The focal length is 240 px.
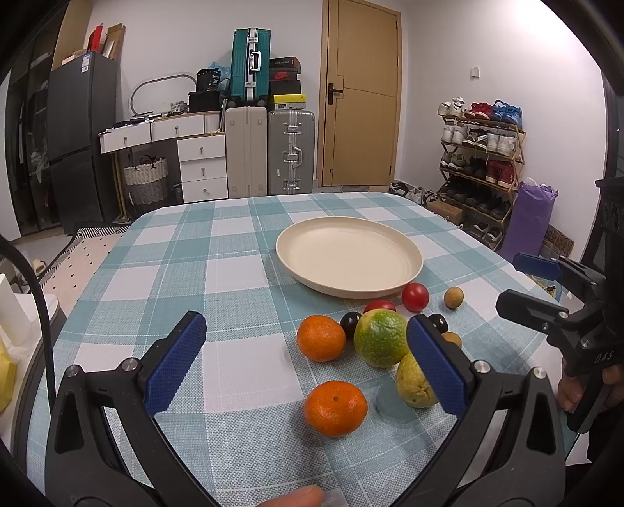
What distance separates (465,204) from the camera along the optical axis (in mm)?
1638

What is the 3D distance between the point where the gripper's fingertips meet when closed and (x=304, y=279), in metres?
0.124

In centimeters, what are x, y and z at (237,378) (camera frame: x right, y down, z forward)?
(-5.5, 10.8, 16.8)

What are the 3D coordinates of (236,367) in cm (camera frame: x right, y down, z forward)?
(-5.8, 10.3, 17.6)

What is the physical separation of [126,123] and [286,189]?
1.475m

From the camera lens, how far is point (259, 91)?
155.5 cm

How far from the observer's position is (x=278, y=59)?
1595 mm

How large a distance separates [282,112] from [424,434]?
75.23 inches

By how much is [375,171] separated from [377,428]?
3027 mm

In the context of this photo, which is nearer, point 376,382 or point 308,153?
point 376,382

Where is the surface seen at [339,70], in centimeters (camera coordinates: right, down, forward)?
(37.1, -190.8, 210.7)

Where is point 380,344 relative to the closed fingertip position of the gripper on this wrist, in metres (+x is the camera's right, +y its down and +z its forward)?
(0.056, 0.038, 0.029)

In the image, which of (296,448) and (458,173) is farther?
(458,173)

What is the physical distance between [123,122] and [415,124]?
3077 millimetres

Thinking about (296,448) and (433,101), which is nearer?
(296,448)

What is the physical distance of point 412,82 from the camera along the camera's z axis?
7.600 ft

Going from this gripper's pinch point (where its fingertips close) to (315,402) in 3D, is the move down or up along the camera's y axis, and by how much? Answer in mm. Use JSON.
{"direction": "down", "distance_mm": 64}

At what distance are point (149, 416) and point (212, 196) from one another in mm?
1922

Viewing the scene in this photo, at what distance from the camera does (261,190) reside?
188.0cm

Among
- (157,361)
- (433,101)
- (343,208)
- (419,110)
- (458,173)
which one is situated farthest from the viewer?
(419,110)

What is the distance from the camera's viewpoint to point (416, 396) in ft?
0.416

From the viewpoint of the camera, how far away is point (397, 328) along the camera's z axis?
6.39 inches

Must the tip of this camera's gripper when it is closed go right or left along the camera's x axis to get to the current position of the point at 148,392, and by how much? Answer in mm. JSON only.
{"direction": "left", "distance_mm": 49}

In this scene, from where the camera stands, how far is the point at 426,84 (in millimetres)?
2099

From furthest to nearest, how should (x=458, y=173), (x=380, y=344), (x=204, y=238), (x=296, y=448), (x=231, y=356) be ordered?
1. (x=458, y=173)
2. (x=204, y=238)
3. (x=231, y=356)
4. (x=380, y=344)
5. (x=296, y=448)

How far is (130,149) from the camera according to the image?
5.612 ft

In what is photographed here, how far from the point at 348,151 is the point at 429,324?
2781 mm
